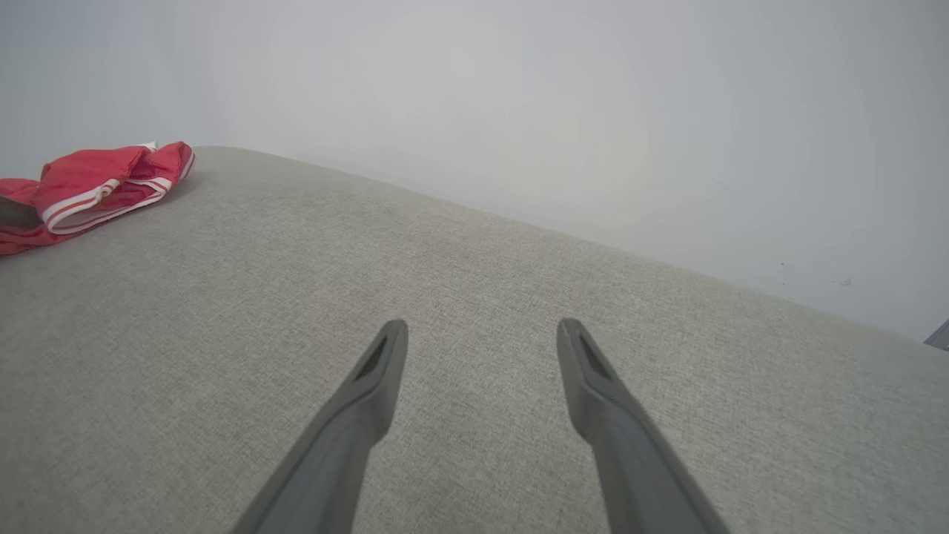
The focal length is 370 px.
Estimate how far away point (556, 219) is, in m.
0.519
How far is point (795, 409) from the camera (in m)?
0.194
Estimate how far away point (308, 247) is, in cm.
29.3
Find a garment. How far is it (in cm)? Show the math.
Location: (97, 184)
Opposite edges: (78, 151), (103, 222)
Span in the image = sqrt((103 - 78)^2 + (222 - 151)^2) = 75 px
Real span: about 6.6 cm
Distance = focal length * real span / span in the image = 370 * 6.6 / 75 = 32.6 cm
